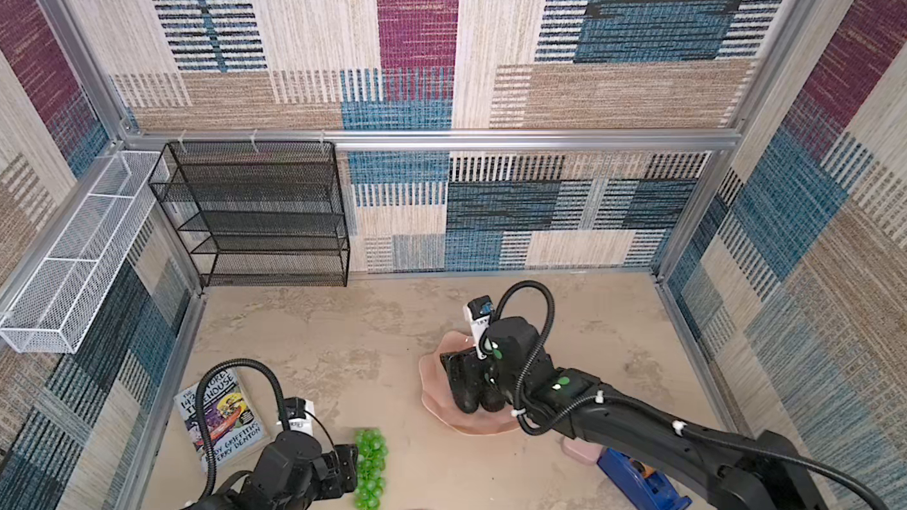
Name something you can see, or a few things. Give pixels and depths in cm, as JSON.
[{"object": "black wire shelf rack", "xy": [249, 214], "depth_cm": 112.9}, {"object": "white wire mesh basket", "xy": [54, 309], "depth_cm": 71.8}]
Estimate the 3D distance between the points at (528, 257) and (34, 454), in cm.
107.6
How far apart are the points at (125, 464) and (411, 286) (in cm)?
71.8
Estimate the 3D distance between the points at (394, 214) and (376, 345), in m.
0.309
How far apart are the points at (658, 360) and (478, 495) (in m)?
0.512
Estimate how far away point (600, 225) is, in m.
1.172
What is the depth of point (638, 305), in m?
1.174
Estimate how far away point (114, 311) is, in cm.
93.5
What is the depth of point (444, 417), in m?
0.936
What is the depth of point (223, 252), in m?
1.174
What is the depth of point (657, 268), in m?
1.256
